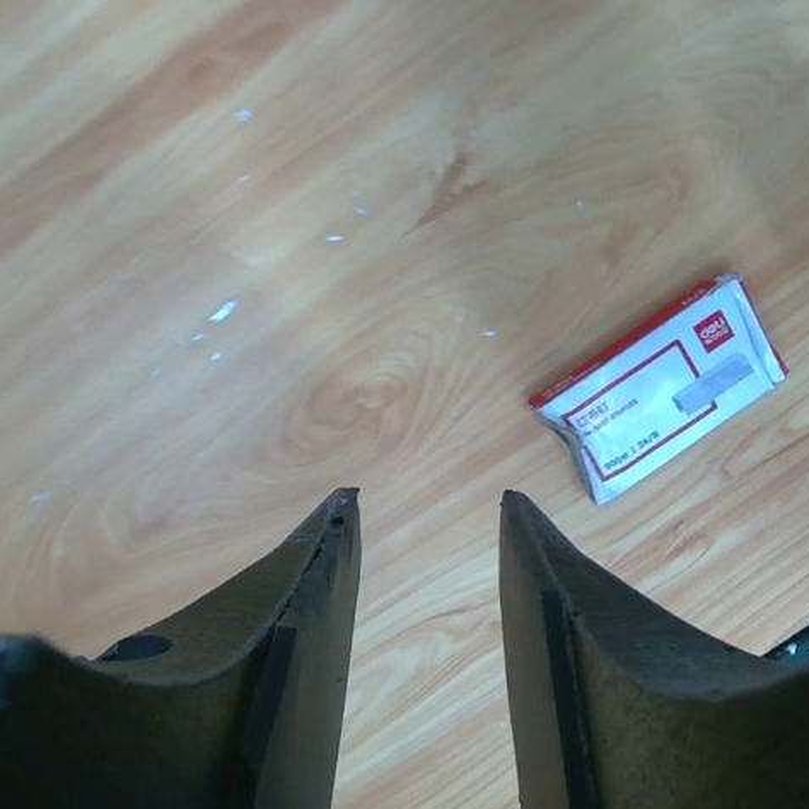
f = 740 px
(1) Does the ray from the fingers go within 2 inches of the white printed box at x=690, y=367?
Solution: No
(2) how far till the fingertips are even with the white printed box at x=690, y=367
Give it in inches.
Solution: 2.8 inches
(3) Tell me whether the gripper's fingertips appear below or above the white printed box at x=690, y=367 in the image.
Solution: Below
